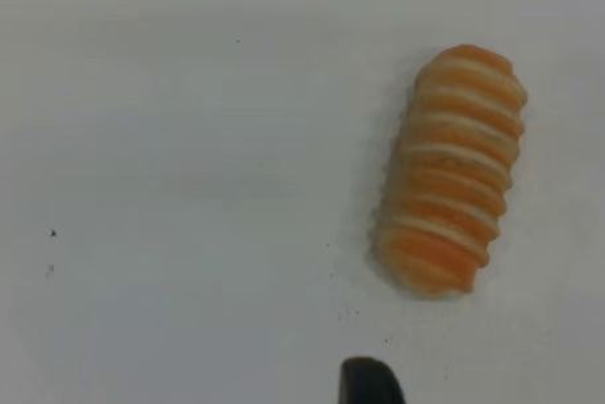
The span of the small ridged orange bun seen at x=457, y=149 from edge to edge is 63 mm.
Judging from the image, the small ridged orange bun seen at x=457, y=149 is about 146 mm long.
The small ridged orange bun seen at x=457, y=149 lies at roughly 424 mm from the camera.
